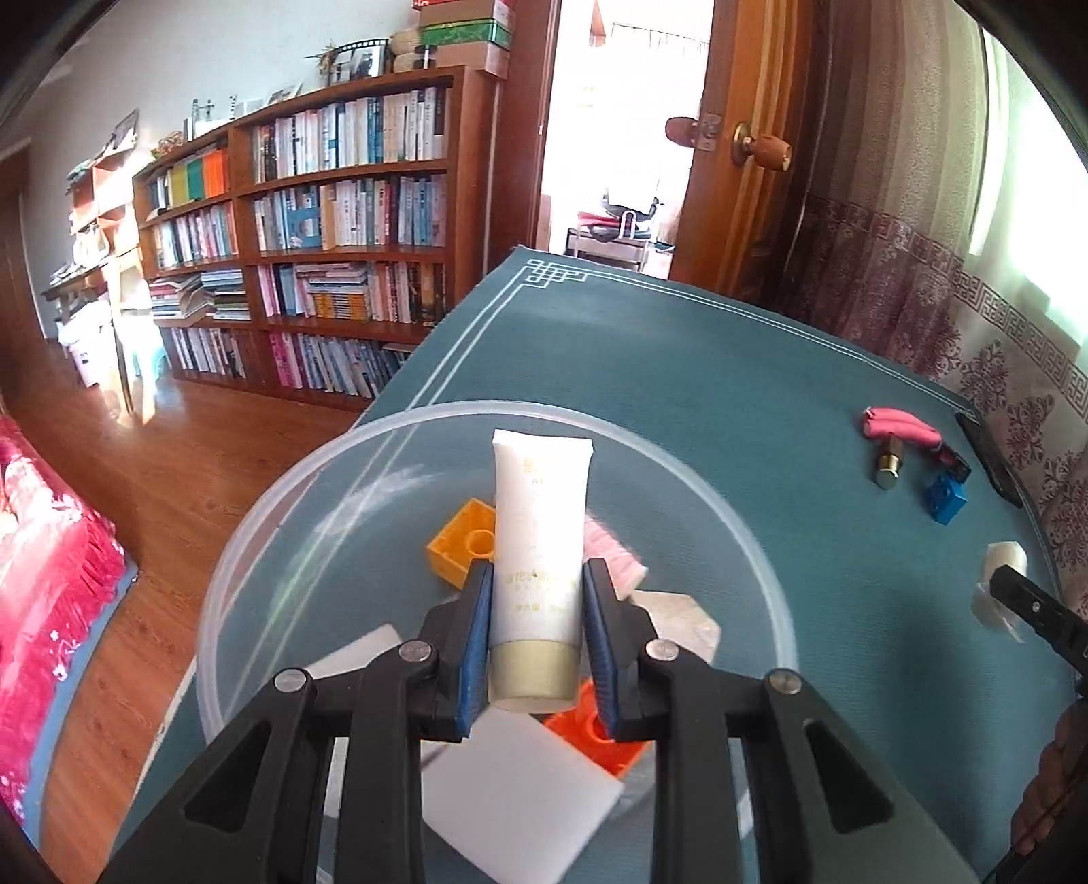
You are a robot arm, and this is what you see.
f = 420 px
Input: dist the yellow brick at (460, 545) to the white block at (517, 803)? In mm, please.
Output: 100 mm.
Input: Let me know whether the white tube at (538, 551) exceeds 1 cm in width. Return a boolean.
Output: True
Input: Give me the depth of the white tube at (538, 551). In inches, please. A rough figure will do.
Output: 4 in.
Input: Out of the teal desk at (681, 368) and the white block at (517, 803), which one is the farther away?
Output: The teal desk.
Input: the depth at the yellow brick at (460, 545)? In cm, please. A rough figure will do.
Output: 16 cm.
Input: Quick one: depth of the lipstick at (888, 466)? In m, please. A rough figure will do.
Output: 0.23 m.
